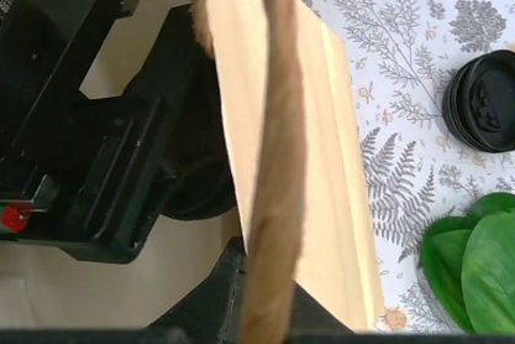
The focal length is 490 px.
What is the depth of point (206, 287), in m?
0.102
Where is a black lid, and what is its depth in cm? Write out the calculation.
Location: (493, 98)
Opposite edges: (475, 60), (509, 150)
Apparent size = √((509 − 475)² + (150 − 60)²) = 96 px
Actual size ≈ 9.1 cm
Depth = focal length × actual size / apparent size = 490 × 9.1 / 96 = 46.4 cm
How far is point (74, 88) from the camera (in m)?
0.149
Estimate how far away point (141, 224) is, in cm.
14.0
